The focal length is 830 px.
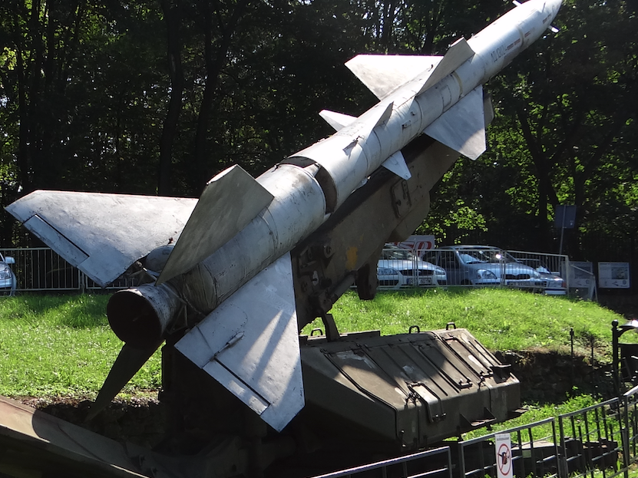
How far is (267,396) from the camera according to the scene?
5.17 m

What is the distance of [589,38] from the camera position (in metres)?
22.7

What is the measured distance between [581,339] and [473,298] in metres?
2.01

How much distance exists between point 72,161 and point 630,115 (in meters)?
15.2

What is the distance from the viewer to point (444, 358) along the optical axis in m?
7.68

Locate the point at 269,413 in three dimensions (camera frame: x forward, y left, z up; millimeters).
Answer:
(5078, 309, -1082)

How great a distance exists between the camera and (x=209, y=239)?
5.39m

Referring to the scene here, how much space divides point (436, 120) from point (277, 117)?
563 inches

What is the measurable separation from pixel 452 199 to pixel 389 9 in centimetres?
888

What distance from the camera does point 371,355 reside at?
22.6 feet

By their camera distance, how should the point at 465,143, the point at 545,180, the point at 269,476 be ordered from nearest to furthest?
1. the point at 269,476
2. the point at 465,143
3. the point at 545,180

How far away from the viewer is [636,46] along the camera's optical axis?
23.3 m

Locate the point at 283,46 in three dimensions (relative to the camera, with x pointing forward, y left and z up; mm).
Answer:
(22189, 945, 5122)

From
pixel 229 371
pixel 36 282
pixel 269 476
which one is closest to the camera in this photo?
pixel 229 371

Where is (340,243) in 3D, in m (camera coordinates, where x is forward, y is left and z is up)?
(6.91, -0.18, -0.04)

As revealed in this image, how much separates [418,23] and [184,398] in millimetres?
20130

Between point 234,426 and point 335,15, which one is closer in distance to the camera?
point 234,426

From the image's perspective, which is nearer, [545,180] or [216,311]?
[216,311]

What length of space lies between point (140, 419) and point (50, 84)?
14469 millimetres

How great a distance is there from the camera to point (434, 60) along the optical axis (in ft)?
30.3

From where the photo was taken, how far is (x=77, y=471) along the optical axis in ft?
15.2

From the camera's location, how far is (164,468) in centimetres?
538
